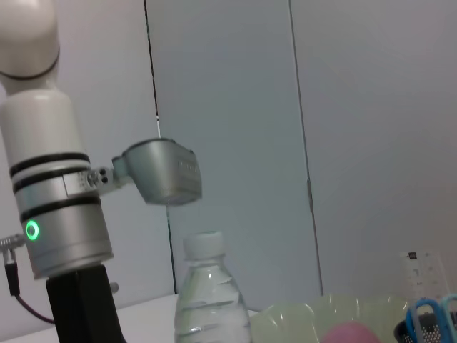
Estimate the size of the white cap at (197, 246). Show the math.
Real size ≈ 3.0 cm
Edges: (184, 248), (223, 243)
Apparent size = √((223 − 184)² + (248 − 243)²) = 39 px
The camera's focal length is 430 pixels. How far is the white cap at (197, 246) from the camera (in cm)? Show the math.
Distance = focal length × real size ÷ apparent size = 430 × 3.0 ÷ 39 = 33.1 cm
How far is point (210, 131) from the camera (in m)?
0.784
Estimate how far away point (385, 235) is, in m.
0.534
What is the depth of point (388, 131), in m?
0.522
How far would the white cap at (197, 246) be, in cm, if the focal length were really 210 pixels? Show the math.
Distance = focal length × real size ÷ apparent size = 210 × 3.0 ÷ 39 = 16.2 cm
